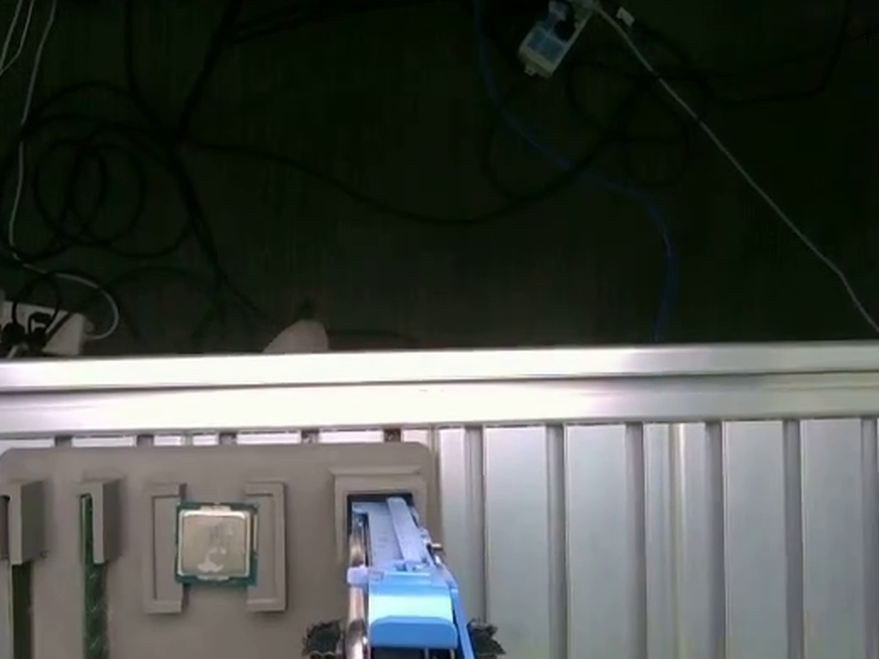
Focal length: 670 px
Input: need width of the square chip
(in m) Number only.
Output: 0.035
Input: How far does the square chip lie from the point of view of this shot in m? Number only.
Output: 0.300
